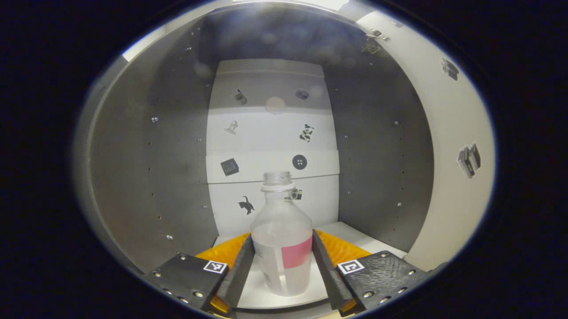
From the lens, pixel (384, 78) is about 184 mm away.
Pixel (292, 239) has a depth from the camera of 103 mm.
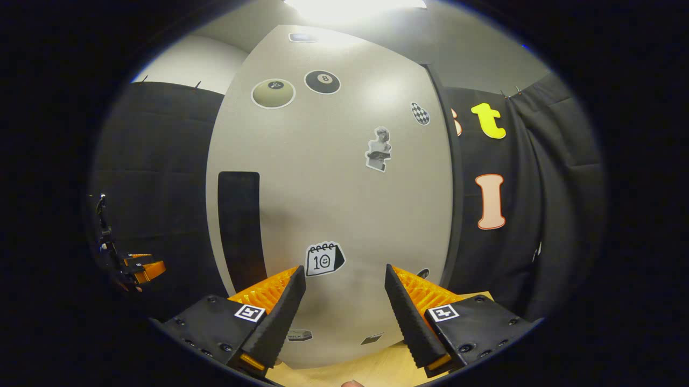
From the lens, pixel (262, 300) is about 88 mm away.
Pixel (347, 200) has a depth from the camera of 164 mm.
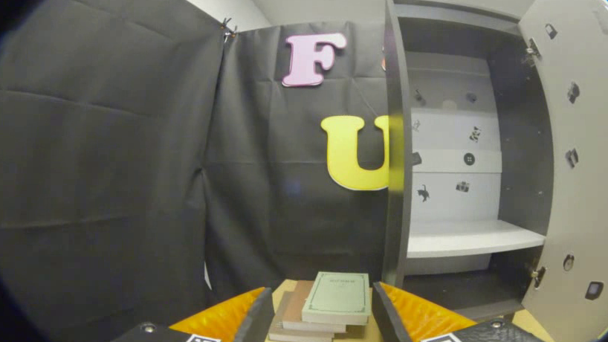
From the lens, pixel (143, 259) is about 643 mm away.
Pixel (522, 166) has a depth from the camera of 458 mm.
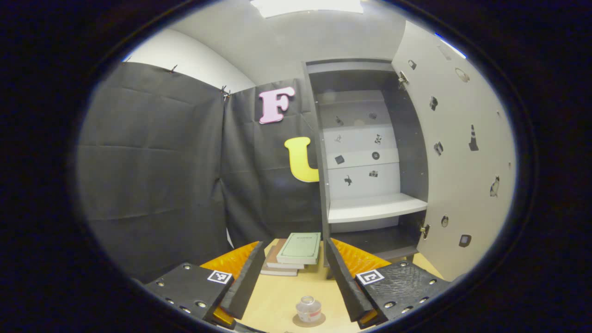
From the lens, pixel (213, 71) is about 1250 mm away.
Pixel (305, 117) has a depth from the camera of 973 mm.
